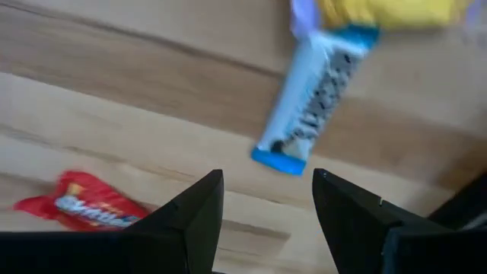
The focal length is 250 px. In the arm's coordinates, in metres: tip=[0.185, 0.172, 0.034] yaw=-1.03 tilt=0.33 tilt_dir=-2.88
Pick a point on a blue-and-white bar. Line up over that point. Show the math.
Blue-and-white bar: at (316, 106)
Where the gripper would land: (273, 129)
Error right in the picture: about 0.021 m
Error up in the picture: about 0.015 m
Picture right, in the arm's axes = (cos(yaw), sin(yaw)) = (cos(-1.03), sin(-1.03)) = (0.515, -0.857)
Picture up, in the arm's axes = (-sin(yaw), cos(yaw)) = (0.857, 0.515)
Move = error right * picture right + error up * picture up = 0.021 * (0.515, -0.857) + 0.015 * (0.857, 0.515) = (0.024, -0.010) m
New position = tip + move = (0.185, 0.172) + (0.024, -0.010) = (0.209, 0.162) m
Length of the move = sqrt(0.024^2 + (-0.010)^2) = 0.026 m
Lined up already (within 0.02 m)? 0.026 >= 0.02, so no
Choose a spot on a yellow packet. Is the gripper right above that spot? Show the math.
Yellow packet: at (388, 11)
Where the gripper would land: (273, 129)
Error right in the picture: about 0.042 m
Error up in the picture: about 0.061 m
Picture right, in the arm's axes = (cos(yaw), sin(yaw)) = (cos(-1.03), sin(-1.03)) = (0.515, -0.857)
Picture up, in the arm's axes = (-sin(yaw), cos(yaw)) = (0.857, 0.515)
Move = error right * picture right + error up * picture up = 0.042 * (0.515, -0.857) + 0.061 * (0.857, 0.515) = (0.074, -0.005) m
New position = tip + move = (0.185, 0.172) + (0.074, -0.005) = (0.259, 0.167) m
Length of the move = sqrt(0.074^2 + (-0.005)^2) = 0.074 m
Lined up (within 0.02 m)? 0.074 >= 0.02, so no
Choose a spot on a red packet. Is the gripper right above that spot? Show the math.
Red packet: at (84, 205)
Where the gripper would land: (273, 129)
Error right in the picture: about -0.133 m
Error up in the picture: about -0.067 m
Picture right, in the arm's axes = (cos(yaw), sin(yaw)) = (cos(-1.03), sin(-1.03)) = (0.515, -0.857)
Picture up, in the arm's axes = (-sin(yaw), cos(yaw)) = (0.857, 0.515)
Move = error right * picture right + error up * picture up = -0.133 * (0.515, -0.857) + (-0.067) * (0.857, 0.515) = (-0.126, 0.079) m
New position = tip + move = (0.185, 0.172) + (-0.126, 0.079) = (0.059, 0.251) m
Length of the move = sqrt((-0.126)^2 + 0.079^2) = 0.149 m
Lined up (within 0.02 m)? 0.149 >= 0.02, so no
